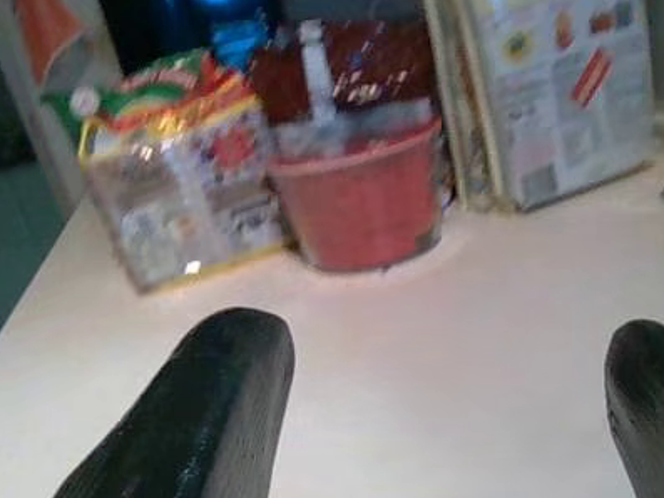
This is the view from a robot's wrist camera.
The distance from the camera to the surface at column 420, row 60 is 553mm.
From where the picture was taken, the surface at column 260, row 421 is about 86mm away.
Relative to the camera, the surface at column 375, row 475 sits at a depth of 267mm.
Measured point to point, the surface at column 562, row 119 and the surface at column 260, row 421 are 469mm apart.
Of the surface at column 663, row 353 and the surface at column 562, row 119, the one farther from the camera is the surface at column 562, row 119.
